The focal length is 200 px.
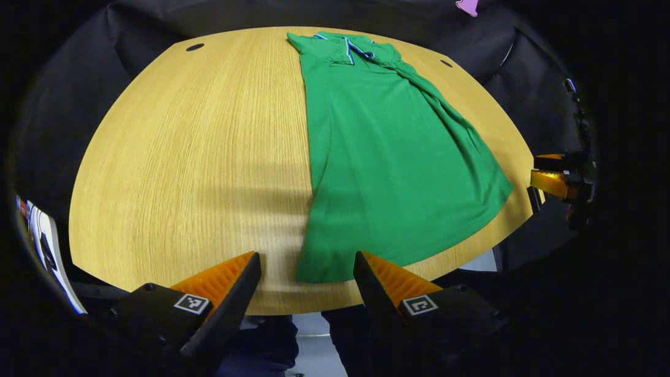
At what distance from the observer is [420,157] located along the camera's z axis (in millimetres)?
206

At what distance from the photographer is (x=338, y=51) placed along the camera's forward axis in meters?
0.282

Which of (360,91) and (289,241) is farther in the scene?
(360,91)

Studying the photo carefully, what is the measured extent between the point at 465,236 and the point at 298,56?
16.05 inches

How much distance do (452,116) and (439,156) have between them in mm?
111

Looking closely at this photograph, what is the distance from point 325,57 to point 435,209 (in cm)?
31.5

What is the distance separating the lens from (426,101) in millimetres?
263

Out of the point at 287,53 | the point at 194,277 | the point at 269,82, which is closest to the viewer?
the point at 194,277

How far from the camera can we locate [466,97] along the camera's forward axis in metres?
0.339

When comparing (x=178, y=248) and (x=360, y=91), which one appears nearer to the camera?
(x=178, y=248)

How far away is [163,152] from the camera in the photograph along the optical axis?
0.155m

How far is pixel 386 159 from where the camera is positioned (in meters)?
0.195

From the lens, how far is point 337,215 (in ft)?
0.522

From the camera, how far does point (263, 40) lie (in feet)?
1.060

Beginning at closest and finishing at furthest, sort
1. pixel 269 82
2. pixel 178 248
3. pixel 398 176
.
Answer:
pixel 178 248 < pixel 398 176 < pixel 269 82

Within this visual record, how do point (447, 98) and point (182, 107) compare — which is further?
point (447, 98)

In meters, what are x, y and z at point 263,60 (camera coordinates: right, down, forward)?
(-0.119, -0.258, 0.262)

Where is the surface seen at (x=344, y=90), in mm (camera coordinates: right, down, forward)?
(17, -149, 234)

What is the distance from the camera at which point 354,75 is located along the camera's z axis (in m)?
0.258

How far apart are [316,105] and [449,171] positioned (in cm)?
18.2

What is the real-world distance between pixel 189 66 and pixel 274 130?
0.328m

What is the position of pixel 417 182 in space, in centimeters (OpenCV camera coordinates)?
(8.5, -0.6, 19.1)

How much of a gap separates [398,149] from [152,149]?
292mm
